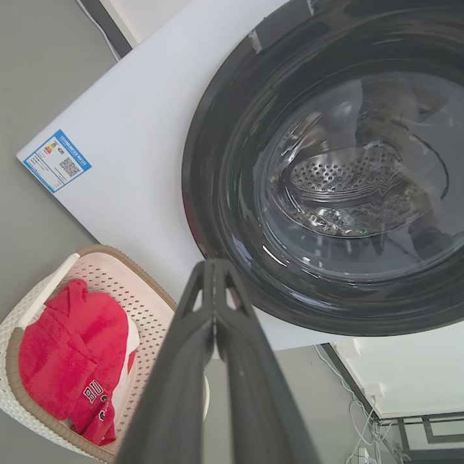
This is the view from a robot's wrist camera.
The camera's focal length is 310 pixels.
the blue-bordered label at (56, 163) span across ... 7.0cm
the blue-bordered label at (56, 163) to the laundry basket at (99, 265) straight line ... 18.4cm
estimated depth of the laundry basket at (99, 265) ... 49.1cm
